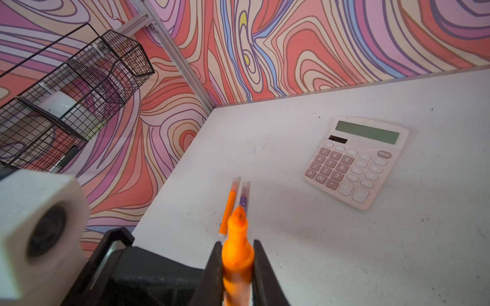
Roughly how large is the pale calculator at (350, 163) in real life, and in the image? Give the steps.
Physical size ≈ 14.9 cm
Endpoints: (333, 196), (374, 120)
Size in the image = sqrt((374 - 333)^2 + (196 - 120)^2) = 86 px
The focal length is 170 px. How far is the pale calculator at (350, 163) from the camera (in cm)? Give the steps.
Depth = focal length * physical size / size in the image = 170 * 14.9 / 86 = 29.5 cm
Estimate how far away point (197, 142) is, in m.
0.660
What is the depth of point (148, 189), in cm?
62.6
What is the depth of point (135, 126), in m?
0.582
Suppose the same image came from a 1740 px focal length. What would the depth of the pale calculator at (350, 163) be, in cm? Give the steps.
Depth = focal length * physical size / size in the image = 1740 * 14.9 / 86 = 301.5 cm
